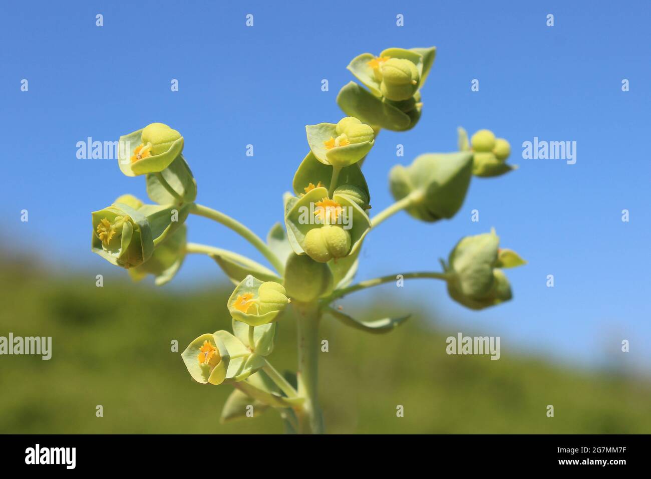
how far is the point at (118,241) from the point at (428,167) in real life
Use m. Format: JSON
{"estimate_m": 0.04}

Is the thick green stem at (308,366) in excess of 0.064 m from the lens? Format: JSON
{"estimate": true}

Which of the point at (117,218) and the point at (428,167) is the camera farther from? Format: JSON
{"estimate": "point at (428,167)"}

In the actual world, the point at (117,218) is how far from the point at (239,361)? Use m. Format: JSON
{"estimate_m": 0.02}

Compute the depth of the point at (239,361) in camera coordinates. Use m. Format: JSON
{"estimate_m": 0.09}

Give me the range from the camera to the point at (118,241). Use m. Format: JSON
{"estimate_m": 0.09}

